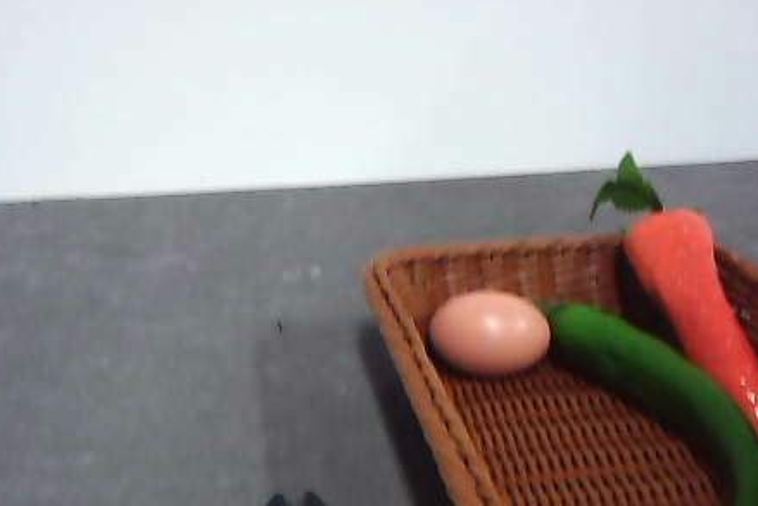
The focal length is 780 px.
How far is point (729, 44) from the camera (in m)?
0.718
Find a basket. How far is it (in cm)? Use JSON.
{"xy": [560, 501], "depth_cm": 32.3}
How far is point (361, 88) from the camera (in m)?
0.711
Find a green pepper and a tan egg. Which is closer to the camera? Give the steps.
Green pepper: at (674, 396), depth: about 35.0 cm
Tan egg: at (491, 334), depth: about 38.9 cm
Compare the depths: 35.0 < 38.9
Closer to the camera: green pepper
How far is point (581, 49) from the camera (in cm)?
71.0
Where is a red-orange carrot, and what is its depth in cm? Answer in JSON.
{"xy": [707, 318], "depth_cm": 37.2}
